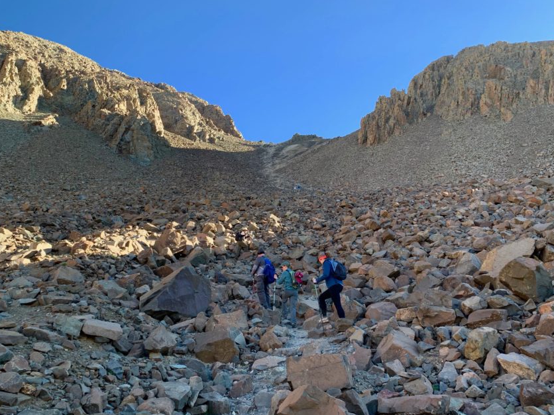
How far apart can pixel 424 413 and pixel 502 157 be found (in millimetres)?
24729

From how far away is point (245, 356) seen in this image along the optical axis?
6883 millimetres

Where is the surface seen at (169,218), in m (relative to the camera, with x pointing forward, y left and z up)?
(16.69, 4.22, -0.44)

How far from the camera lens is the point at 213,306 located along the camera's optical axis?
897cm

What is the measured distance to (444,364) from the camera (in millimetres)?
5788

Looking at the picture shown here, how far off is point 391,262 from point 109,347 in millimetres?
7132

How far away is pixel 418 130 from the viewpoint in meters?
36.3

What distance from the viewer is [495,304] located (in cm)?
697

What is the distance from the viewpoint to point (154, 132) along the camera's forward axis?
1476 inches

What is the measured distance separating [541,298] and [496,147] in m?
23.3

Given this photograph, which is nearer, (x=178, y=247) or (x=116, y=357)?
(x=116, y=357)

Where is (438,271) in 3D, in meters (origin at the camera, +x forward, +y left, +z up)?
(9.44, -3.54, -1.40)

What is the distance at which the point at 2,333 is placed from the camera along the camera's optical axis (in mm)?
5504

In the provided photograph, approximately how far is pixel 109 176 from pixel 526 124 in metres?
28.3

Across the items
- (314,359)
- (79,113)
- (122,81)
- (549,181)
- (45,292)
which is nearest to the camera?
(314,359)

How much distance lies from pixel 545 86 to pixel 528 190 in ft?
74.6

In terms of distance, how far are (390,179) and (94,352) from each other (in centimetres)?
2357

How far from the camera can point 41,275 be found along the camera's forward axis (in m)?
8.89

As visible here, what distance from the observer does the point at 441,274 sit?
9190mm

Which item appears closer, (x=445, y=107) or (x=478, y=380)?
(x=478, y=380)

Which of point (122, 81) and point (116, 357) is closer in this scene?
point (116, 357)

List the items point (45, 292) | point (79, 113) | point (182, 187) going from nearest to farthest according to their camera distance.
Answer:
point (45, 292)
point (182, 187)
point (79, 113)

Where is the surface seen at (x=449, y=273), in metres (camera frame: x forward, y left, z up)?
(9.19, -3.69, -1.42)
